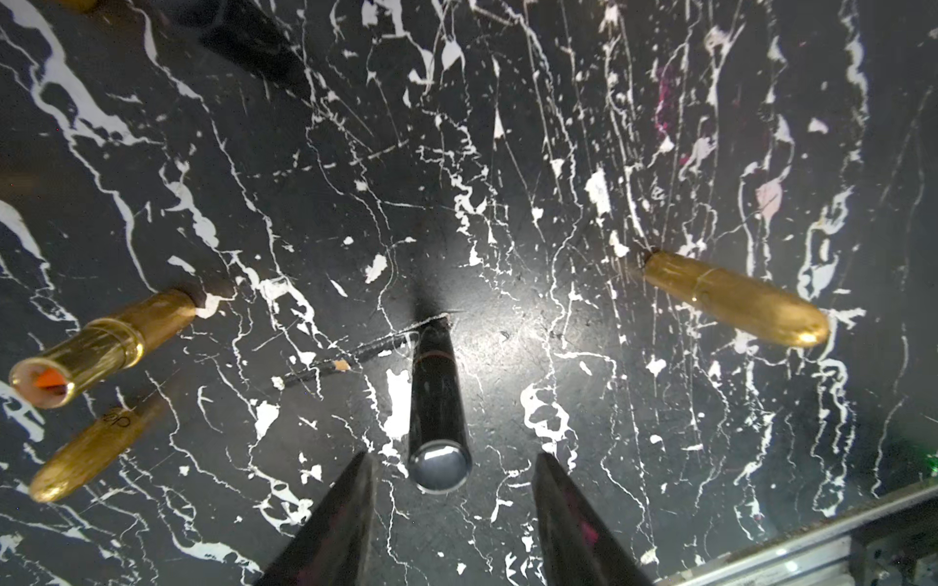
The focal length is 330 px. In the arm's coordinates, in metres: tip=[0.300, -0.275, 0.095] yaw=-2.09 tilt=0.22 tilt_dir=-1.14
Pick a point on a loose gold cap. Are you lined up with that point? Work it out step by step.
Loose gold cap: pixel (92, 451)
Spot straight below the gripper: (457, 463)
Gap right in the image ≈ -0.158 m
Gap up in the image ≈ -0.033 m (measured parallel to the ground, though from here the point appears above the landing spot)
Image right, in the arm's axes = (cos(yaw), sin(yaw)) = (cos(-2.09), sin(-2.09)) = (-0.496, -0.868)
Image up, in the arm's axes = (-sin(yaw), cos(yaw)) = (0.868, -0.496)
Move = gap right × image right + gap up × image up = -0.158 × (-0.496, -0.868) + (-0.033) × (0.868, -0.496) = (0.050, 0.154) m
New position = tip + move = (0.300, -0.275) + (0.050, 0.154) = (0.350, -0.121) m
Distance to move = √(0.050² + 0.154²) = 0.162 m
Lined up (within 0.02 m)? 0.162 ≥ 0.02, so no
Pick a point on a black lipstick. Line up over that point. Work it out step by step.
Black lipstick: pixel (438, 401)
Spot straight below the gripper: (457, 463)
Gap right in the image ≈ -0.004 m
Gap up in the image ≈ 0.008 m
Image right, in the arm's axes = (cos(yaw), sin(yaw)) = (cos(-2.09), sin(-2.09)) = (-0.496, -0.868)
Image up, in the arm's axes = (-sin(yaw), cos(yaw)) = (0.868, -0.496)
Move = gap right × image right + gap up × image up = -0.004 × (-0.496, -0.868) + 0.008 × (0.868, -0.496) = (0.009, 0.000) m
New position = tip + move = (0.300, -0.275) + (0.009, 0.000) = (0.309, -0.275) m
Distance to move = √(0.009² + 0.000²) = 0.009 m
Lined up before moving (within 0.02 m)? 0.009 < 0.02, so yes
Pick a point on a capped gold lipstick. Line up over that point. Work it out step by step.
Capped gold lipstick: pixel (735, 300)
Spot straight below the gripper: (457, 463)
Gap right in the image ≈ 0.110 m
Gap up in the image ≈ 0.035 m
Image right, in the arm's axes = (cos(yaw), sin(yaw)) = (cos(-2.09), sin(-2.09)) = (-0.496, -0.868)
Image up, in the arm's axes = (-sin(yaw), cos(yaw)) = (0.868, -0.496)
Move = gap right × image right + gap up × image up = 0.110 × (-0.496, -0.868) + 0.035 × (0.868, -0.496) = (-0.024, -0.113) m
New position = tip + move = (0.300, -0.275) + (-0.024, -0.113) = (0.276, -0.388) m
Distance to move = √((-0.024)² + (-0.113)²) = 0.116 m
Lined up before moving (within 0.02 m)? 0.116 ≥ 0.02, so no
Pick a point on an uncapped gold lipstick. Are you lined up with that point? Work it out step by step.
Uncapped gold lipstick: pixel (92, 350)
Spot straight below the gripper: (457, 463)
Gap right in the image ≈ -0.119 m
Gap up in the image ≈ 0.025 m
Image right, in the arm's axes = (cos(yaw), sin(yaw)) = (cos(-2.09), sin(-2.09)) = (-0.496, -0.868)
Image up, in the arm's axes = (-sin(yaw), cos(yaw)) = (0.868, -0.496)
Move = gap right × image right + gap up × image up = -0.119 × (-0.496, -0.868) + 0.025 × (0.868, -0.496) = (0.081, 0.091) m
New position = tip + move = (0.300, -0.275) + (0.081, 0.091) = (0.381, -0.184) m
Distance to move = √(0.081² + 0.091²) = 0.122 m
Lined up (within 0.02 m)? 0.122 ≥ 0.02, so no
